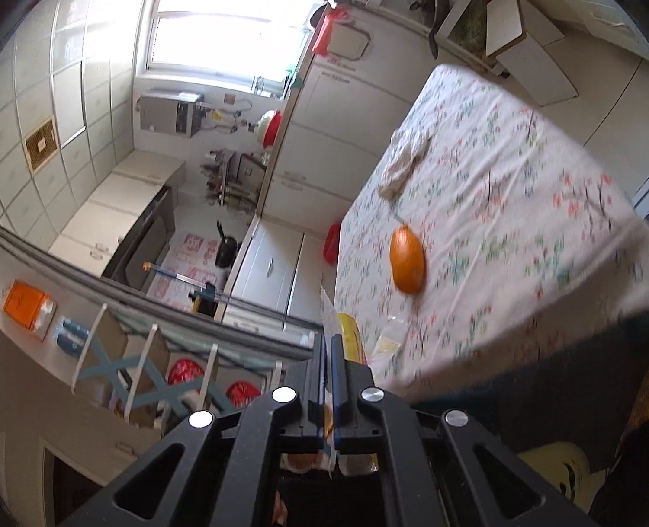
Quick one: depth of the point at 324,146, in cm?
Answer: 139.9 centimetres
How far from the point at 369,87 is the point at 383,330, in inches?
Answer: 48.5 inches
